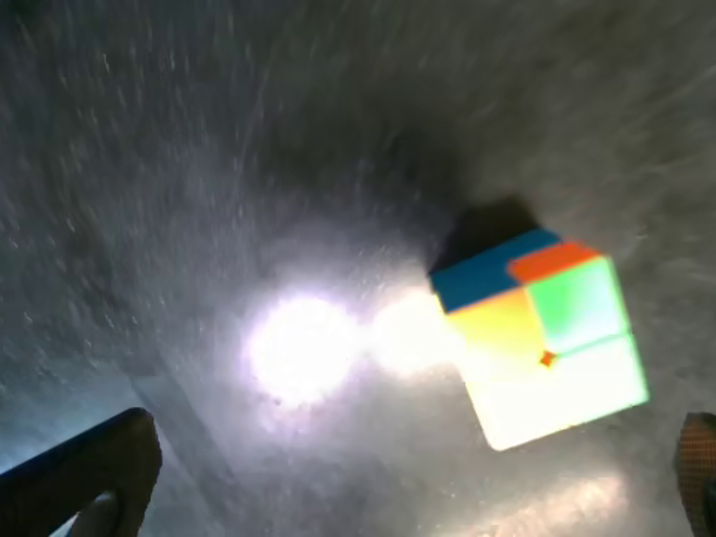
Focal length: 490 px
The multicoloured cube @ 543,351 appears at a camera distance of 14.6 centimeters.
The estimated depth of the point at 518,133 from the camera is 18.0 centimeters.
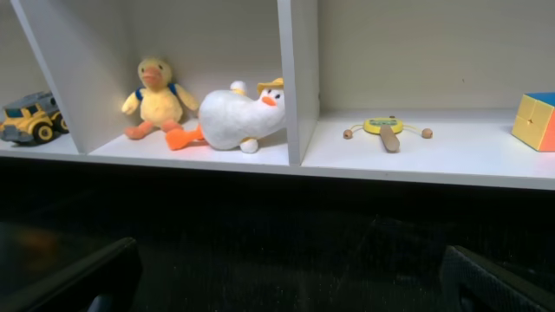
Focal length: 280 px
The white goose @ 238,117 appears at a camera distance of 34.3 centimeters.
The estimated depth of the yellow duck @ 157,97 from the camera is 45.0 centimeters.
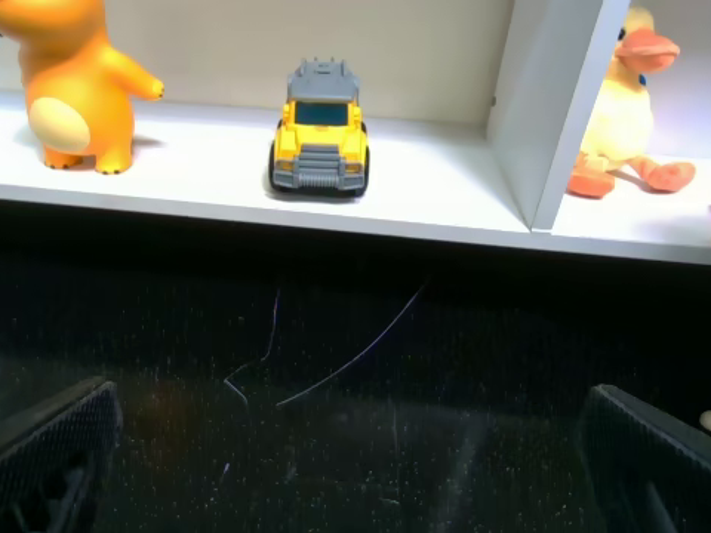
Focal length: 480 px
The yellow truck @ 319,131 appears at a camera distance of 28.8 centimeters.
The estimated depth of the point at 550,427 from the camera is 29.2 centimeters.
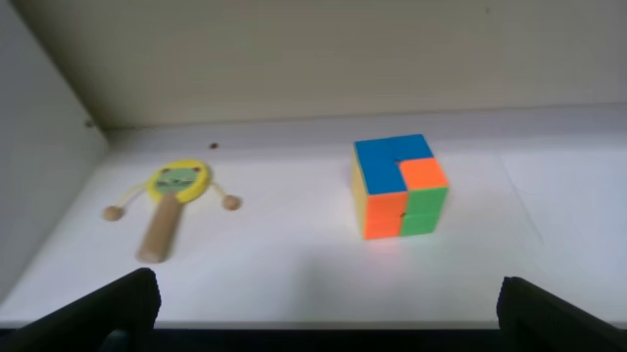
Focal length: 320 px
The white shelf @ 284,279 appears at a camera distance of 21.7 centimeters.
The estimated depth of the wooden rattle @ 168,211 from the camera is 25.1 centimeters.
